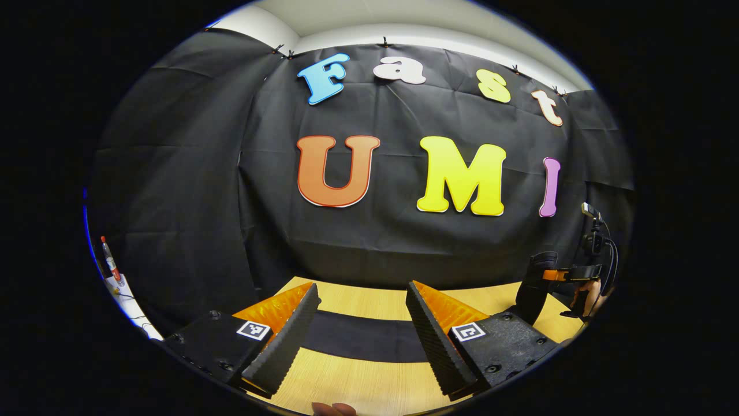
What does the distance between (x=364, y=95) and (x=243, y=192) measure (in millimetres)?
697

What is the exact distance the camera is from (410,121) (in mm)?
614

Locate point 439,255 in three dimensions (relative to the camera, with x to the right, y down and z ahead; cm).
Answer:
(25.8, 18.5, 62.4)

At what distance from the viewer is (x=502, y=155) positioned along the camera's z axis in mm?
561

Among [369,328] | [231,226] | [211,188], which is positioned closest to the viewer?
[369,328]

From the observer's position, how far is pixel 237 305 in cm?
59.5

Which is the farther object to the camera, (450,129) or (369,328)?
(450,129)

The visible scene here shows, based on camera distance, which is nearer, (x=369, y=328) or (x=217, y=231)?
(x=369, y=328)

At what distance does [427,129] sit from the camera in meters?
0.604

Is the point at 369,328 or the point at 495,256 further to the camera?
the point at 495,256

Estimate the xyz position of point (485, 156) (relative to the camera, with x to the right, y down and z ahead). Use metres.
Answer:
(0.438, -0.232, 0.571)

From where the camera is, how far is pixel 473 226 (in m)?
0.602

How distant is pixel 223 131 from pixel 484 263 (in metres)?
1.259

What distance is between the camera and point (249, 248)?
69.2 cm

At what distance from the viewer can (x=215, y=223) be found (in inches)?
21.91

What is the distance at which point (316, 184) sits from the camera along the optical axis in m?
0.651

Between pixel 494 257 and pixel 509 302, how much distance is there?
23.5 centimetres

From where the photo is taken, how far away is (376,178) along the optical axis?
62.6 cm

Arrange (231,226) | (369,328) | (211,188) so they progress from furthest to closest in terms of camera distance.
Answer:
(231,226) → (211,188) → (369,328)

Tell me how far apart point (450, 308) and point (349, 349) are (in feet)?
1.323

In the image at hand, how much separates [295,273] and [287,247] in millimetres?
141

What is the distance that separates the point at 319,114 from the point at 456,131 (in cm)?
56.4

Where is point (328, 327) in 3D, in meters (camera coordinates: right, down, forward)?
(-0.112, 0.366, 0.411)
